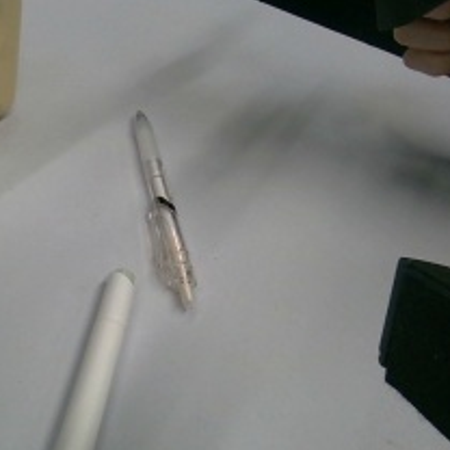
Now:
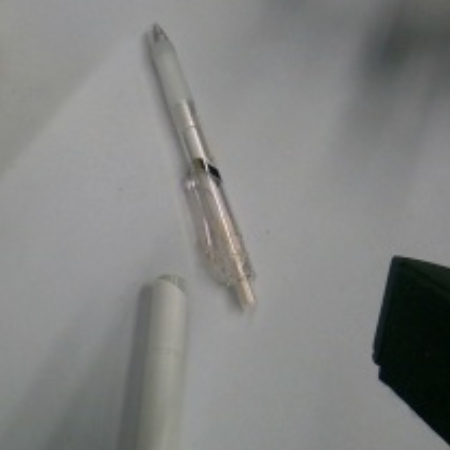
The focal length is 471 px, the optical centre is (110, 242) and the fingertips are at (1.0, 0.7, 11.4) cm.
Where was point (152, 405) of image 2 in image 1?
[91, 359]
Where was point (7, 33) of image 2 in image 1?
[22, 109]
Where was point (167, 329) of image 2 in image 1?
[113, 305]
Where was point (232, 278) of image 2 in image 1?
[176, 280]
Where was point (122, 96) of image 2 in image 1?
[106, 154]
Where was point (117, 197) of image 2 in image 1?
[91, 219]
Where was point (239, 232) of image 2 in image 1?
[186, 248]
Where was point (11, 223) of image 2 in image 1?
[2, 226]
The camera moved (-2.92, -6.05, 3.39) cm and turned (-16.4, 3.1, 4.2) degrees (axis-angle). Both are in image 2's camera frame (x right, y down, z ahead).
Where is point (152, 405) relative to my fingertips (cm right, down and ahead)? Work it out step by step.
Same point in image 1: (91, 359)
Lens distortion: small
Without the rotation = (91, 359) rotated by (16.4, -3.1, -4.2) degrees = (70, 224)
Shift in y = 224 - 405 = -181 px
Pixels from centre = 224 - 242 = -18 px
Depth = (focal length * move down - pixels from centre * move ahead) / shift = (471 * (-6.05) - (-18) * 3.39) / (-181) = (-2849.55 - (-61.02)) / (-181) = -2788.53 / (-181) = 15.4 cm
Right of the camera = (x - centre x) * depth / focal length = (152 - 110) * 15.4 / 471 = 1.4 cm
Down from the camera = (y - centre y) * depth / focal length = (405 - 242) * 15.4 / 471 = 5.3 cm
From the fingertips = (right, down, depth) - fingertips = (1.4, 5.3, 15.4) - (1.0, 0.7, 11.4) = (0.4, 4.6, 4.0) cm
Between the fingers? no
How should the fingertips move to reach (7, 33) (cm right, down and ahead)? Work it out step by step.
Same point in image 1: (22, 109)
Lens distortion: small
Without the rotation = (22, 109) rotated by (16.4, -3.1, -4.2) degrees = (-35, -48)
Shift in y = -48 - 33 = -81 px
Pixels from centre = -48 - 242 = -290 px
Depth = (focal length * move down - pixels from centre * move ahead) / shift = (471 * (-6.05) - (-290) * 3.39) / (-81) = (-2849.55 - (-983.1)) / (-81) = -1866.45 / (-81) = 23.0 cm
Right of the camera = (x - centre x) * depth / focal length = (7 - 110) * 23.0 / 471 = -5.0 cm
Down from the camera = (y - centre y) * depth / focal length = (33 - 242) * 23.0 / 471 = -10.2 cm
From the fingertips = (right, down, depth) - fingertips = (-5.0, -10.2, 23.0) - (1.0, 0.7, 11.4) = (-6.0, -10.9, 11.6) cm
Between the fingers? no
